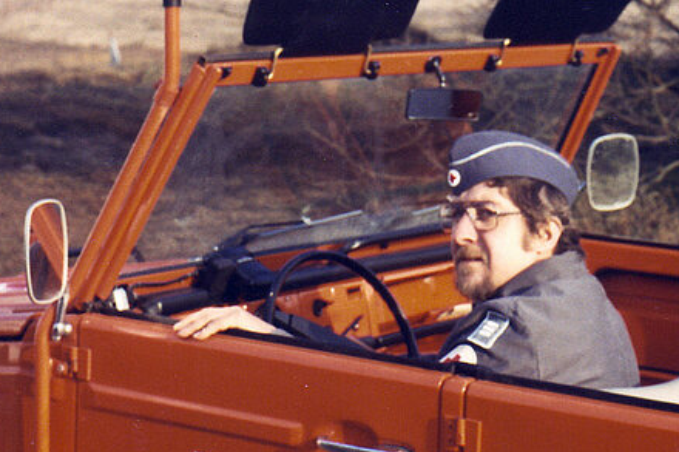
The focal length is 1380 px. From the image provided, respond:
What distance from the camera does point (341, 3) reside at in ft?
9.23

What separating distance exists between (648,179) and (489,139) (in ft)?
21.9

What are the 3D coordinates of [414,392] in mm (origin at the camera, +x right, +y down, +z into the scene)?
(130, 290, 2409)

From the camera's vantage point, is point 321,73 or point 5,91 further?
point 5,91

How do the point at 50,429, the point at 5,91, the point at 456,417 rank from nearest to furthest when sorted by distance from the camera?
the point at 456,417 < the point at 50,429 < the point at 5,91

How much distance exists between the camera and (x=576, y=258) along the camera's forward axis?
2871 millimetres

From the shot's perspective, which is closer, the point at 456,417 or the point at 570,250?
the point at 456,417

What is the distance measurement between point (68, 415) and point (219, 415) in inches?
14.3

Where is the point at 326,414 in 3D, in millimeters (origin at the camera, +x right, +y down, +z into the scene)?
(-23, 339, 2498)

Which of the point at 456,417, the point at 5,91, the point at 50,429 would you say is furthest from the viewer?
the point at 5,91

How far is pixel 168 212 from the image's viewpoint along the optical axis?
2866 mm

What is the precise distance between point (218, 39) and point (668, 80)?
634 centimetres

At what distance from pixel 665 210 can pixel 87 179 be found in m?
4.89

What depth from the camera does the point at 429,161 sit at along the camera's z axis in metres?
3.45

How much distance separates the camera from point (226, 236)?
3.25 m

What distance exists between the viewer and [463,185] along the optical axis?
2.90 metres

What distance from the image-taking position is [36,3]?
25.2m

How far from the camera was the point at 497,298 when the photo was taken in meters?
2.78

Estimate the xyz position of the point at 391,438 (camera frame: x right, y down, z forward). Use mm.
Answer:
(91, 374, 2435)

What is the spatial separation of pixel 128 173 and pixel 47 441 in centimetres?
57

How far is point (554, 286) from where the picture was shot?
278 centimetres

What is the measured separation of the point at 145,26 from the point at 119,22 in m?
1.55

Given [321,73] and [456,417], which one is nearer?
[456,417]
